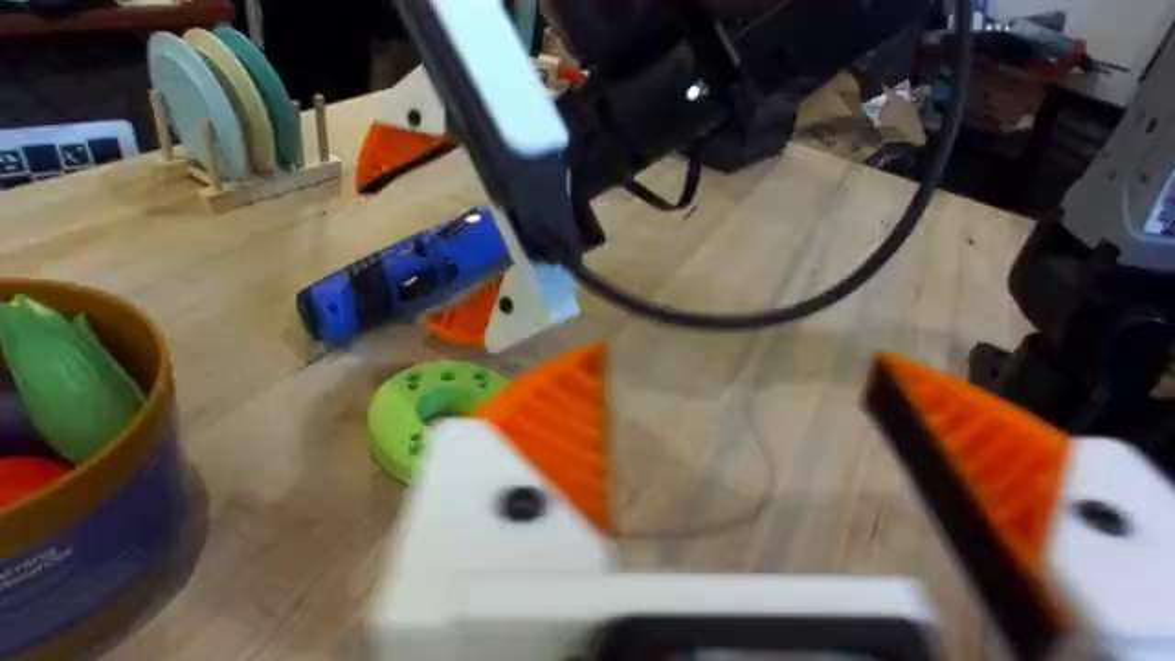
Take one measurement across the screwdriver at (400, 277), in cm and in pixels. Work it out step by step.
Actual span ≈ 5.1 cm
Edges: (386, 246), (417, 314)
Span in pixels = √((417 − 386)² + (314 − 246)²) = 75 px
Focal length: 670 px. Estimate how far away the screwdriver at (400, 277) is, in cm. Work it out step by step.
Depth = focal length × actual span / span in pixels = 670 × 5.1 / 75 = 45.6 cm
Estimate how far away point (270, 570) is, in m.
0.299
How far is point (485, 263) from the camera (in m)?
0.486
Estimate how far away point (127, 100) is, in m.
1.518
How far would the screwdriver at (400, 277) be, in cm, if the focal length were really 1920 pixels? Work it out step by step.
Depth = focal length × actual span / span in pixels = 1920 × 5.1 / 75 = 130.6 cm
